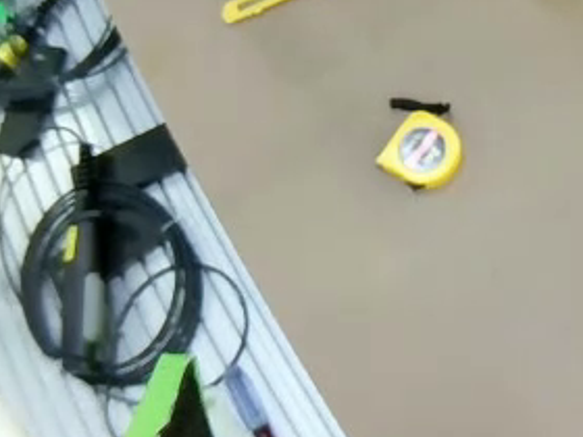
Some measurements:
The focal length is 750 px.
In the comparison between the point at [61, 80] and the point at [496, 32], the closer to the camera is the point at [496, 32].
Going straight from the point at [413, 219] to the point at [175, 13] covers 325 mm.
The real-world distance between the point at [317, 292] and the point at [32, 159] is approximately 477 mm.
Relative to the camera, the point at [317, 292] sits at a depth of 624 mm.
